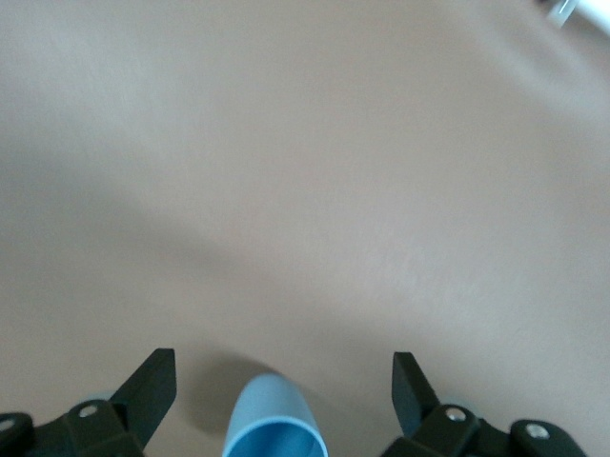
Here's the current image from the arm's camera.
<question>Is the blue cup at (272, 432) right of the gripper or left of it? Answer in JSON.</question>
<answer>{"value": "left"}</answer>
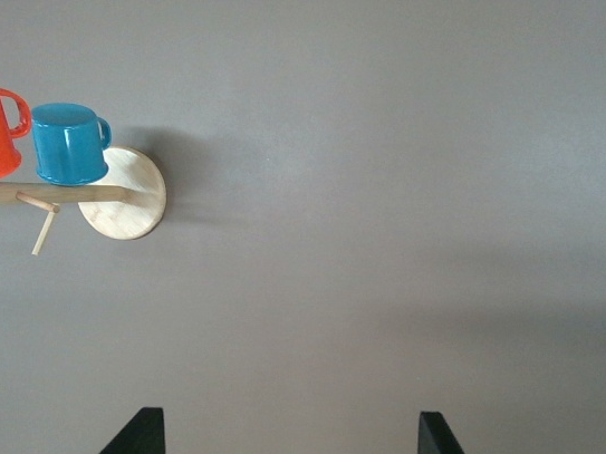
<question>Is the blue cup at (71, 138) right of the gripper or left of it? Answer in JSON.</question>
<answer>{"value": "left"}</answer>
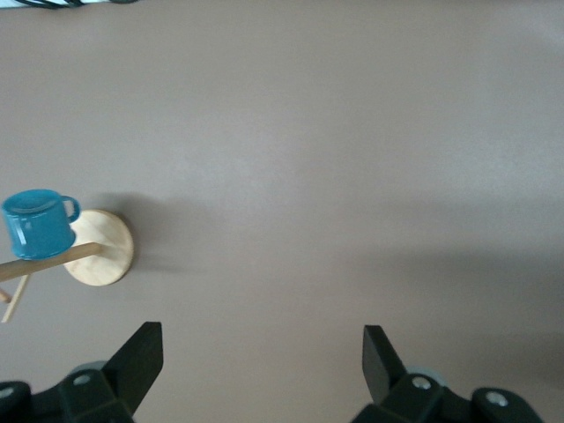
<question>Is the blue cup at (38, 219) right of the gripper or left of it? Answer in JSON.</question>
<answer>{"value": "left"}</answer>
